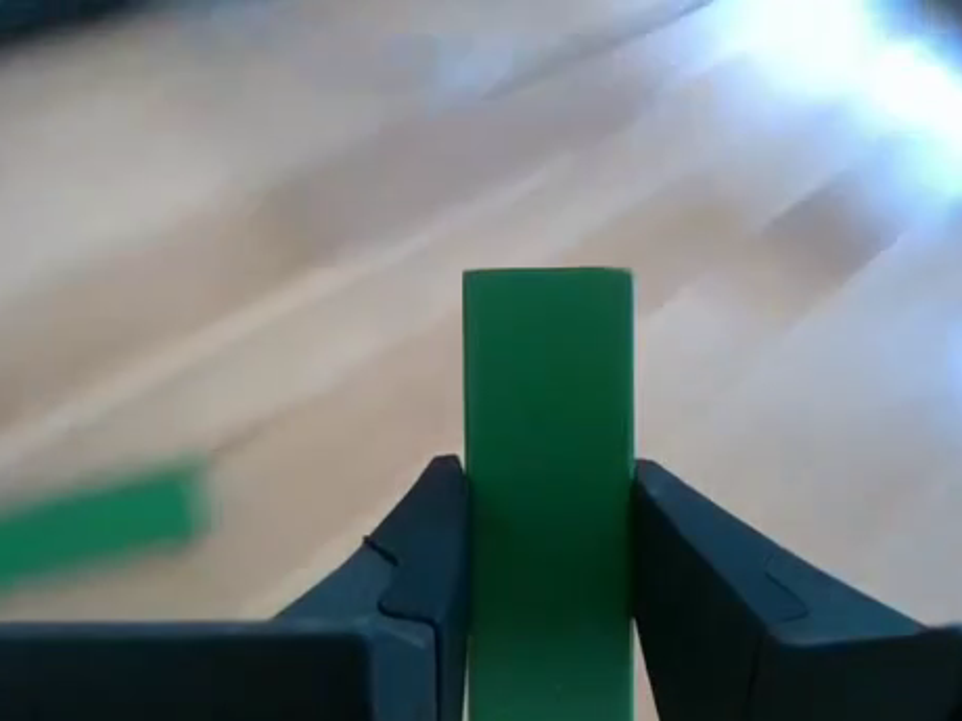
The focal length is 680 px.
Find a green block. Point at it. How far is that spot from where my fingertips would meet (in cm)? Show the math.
Where the fingertips would meet: pixel (547, 500), depth ≈ 11.0 cm
Green block: pixel (72, 529), depth ≈ 21.8 cm
Forward = object depth - fingertip depth = 21.8 - 11.0 = 10.8 cm
Right of the fingertips ≈ -14.4 cm
Down from the fingertips ≈ 2.9 cm
Straight-line distance = √(forward² + right² + down²) = √(10.8² + (-14.4)² + 2.9²) = 18.2 cm
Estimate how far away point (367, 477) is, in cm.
25.3
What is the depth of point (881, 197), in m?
0.398
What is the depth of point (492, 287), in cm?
9.9
